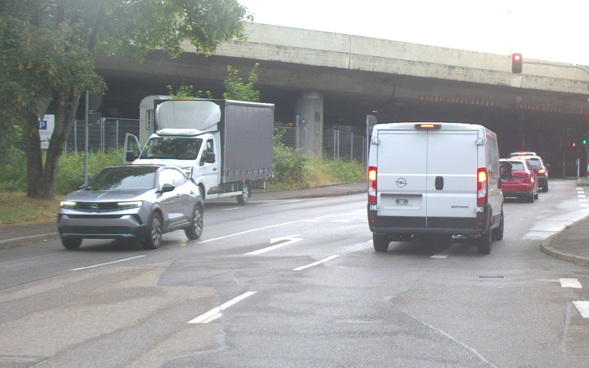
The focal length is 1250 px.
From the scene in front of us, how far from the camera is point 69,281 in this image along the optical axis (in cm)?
1655

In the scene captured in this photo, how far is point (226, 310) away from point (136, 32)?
78.1 ft

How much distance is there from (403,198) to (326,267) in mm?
2296

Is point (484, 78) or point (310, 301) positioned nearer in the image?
point (310, 301)

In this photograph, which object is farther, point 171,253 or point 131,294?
point 171,253

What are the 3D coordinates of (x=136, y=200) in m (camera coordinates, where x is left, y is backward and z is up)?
(2.88, -22.75, -0.29)

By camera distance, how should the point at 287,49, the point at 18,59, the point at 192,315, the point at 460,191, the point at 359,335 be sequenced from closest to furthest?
the point at 359,335, the point at 192,315, the point at 460,191, the point at 18,59, the point at 287,49

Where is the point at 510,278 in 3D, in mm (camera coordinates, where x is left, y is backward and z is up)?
(-3002, -17345, -1305)

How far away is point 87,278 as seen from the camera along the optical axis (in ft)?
55.5

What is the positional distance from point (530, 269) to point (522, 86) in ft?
176

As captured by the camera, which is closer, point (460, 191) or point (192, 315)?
point (192, 315)

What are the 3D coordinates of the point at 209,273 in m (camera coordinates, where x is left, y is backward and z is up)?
(1.21, -17.72, -1.27)

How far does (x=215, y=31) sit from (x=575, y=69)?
43.2 m

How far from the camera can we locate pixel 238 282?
16536 millimetres

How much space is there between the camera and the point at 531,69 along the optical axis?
206ft

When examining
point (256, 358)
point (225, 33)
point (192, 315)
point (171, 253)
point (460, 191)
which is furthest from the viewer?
point (225, 33)

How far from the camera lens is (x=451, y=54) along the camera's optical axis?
67620 mm

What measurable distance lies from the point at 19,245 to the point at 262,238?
4863mm

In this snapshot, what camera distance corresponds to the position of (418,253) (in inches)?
860

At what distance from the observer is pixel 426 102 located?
73286mm

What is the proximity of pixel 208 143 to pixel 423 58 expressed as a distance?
3144 cm

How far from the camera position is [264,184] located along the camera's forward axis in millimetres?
41872

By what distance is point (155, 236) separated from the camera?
893 inches
